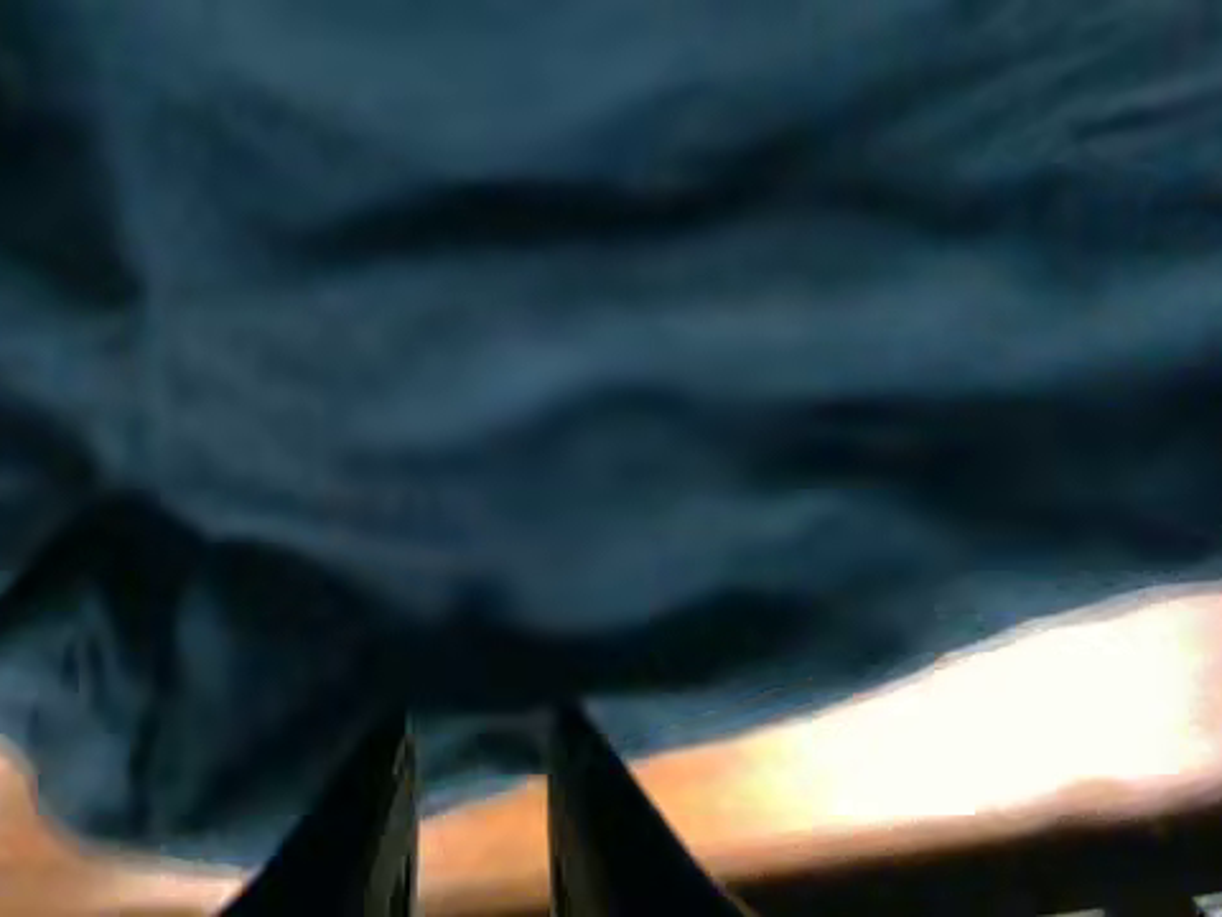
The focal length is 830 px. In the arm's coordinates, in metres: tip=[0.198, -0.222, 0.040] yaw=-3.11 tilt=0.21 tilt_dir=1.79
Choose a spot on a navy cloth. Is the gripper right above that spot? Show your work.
Navy cloth: pixel (512, 357)
Spot straight below the gripper: (473, 477)
Gap right in the picture ≈ 0.006 m
Gap up in the picture ≈ 0.022 m
Picture right, in the arm's axes = (cos(yaw), sin(yaw)) = (cos(-3.11), sin(-3.11)) = (-1.000, -0.032)
Picture up, in the arm's axes = (-sin(yaw), cos(yaw)) = (0.032, -1.000)
Move = gap right × picture right + gap up × picture up = 0.006 × (-1.000, -0.032) + 0.022 × (0.032, -1.000) = (-0.005, -0.022) m
Goal = tip + move = (0.198, -0.222) + (-0.005, -0.022) = (0.193, -0.244) m
Length of the move = √((-0.005)² + (-0.022)²) = 0.023 m
Lined up (within 0.02 m)? 0.023 ≥ 0.02, so no
